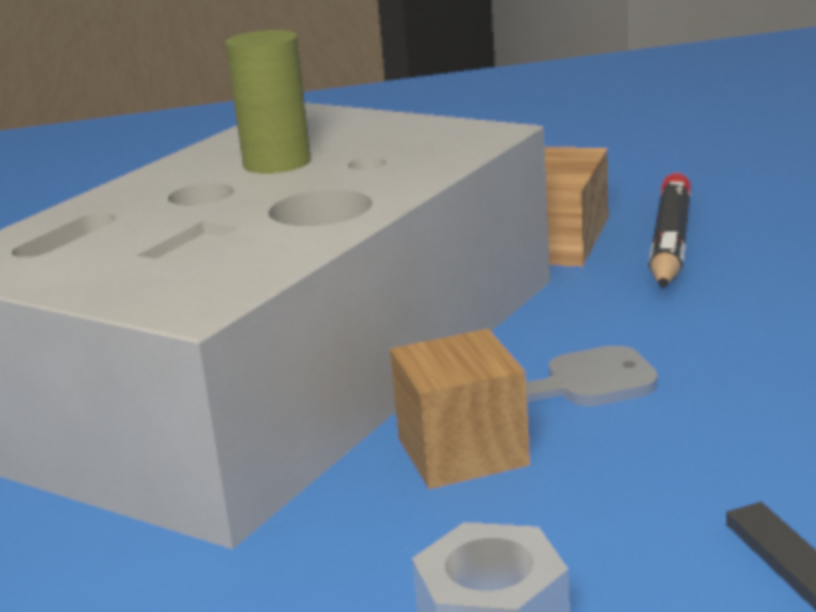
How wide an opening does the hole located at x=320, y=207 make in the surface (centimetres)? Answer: 2.6
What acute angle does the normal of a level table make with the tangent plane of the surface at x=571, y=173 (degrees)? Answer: 90
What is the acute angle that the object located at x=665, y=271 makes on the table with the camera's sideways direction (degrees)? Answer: 77
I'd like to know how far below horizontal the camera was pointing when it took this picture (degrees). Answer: 24
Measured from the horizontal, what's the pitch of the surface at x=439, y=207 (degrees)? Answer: 89
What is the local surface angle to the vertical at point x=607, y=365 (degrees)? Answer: 90
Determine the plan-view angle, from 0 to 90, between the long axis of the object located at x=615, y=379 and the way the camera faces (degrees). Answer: 78
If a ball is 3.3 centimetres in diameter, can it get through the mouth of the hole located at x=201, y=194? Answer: no
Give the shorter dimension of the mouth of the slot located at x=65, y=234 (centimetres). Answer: 1.1
